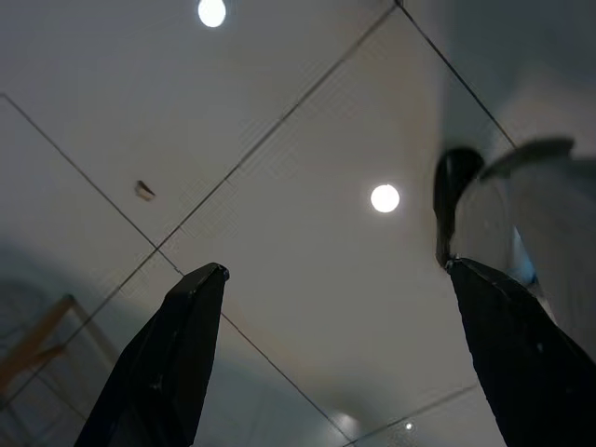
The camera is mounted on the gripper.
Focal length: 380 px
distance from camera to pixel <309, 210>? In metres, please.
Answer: 0.642 m
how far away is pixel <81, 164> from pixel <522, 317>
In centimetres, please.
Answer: 79.3 cm
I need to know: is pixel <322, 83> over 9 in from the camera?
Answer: yes
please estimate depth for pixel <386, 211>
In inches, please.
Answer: 24.5 in
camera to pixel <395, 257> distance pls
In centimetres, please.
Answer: 64.5 cm
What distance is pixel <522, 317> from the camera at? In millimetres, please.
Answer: 76 mm
